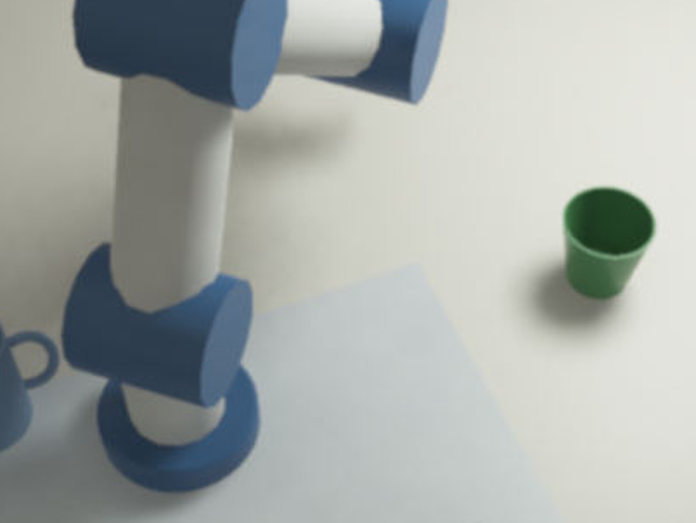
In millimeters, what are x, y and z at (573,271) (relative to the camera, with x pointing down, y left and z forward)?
(9, -219, 1247)

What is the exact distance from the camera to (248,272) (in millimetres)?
1289

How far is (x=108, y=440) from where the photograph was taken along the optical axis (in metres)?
1.128

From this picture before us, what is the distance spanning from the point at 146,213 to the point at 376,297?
353 mm

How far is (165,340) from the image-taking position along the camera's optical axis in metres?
0.999

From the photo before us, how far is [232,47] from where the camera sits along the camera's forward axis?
0.882 metres

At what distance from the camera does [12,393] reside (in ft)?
3.709

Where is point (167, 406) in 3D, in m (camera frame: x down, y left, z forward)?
(0.119, 0.149, 1.075)

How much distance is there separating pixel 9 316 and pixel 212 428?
25.6cm

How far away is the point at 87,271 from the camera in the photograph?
102.3cm

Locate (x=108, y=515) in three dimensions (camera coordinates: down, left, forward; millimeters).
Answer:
(218, 206, 1122)

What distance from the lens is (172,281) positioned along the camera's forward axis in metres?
0.993

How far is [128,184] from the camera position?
38.14 inches

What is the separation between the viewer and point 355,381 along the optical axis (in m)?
1.206
